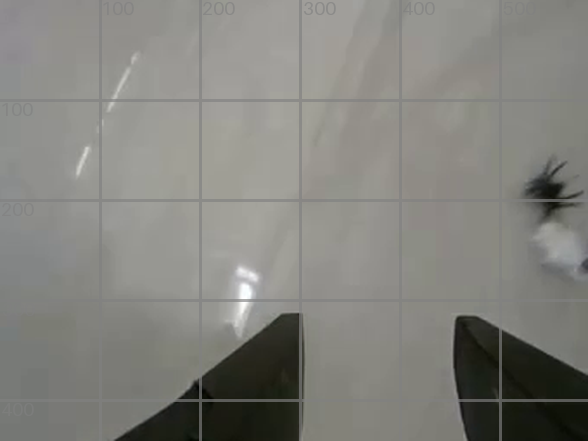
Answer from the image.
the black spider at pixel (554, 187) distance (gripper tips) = 209 mm
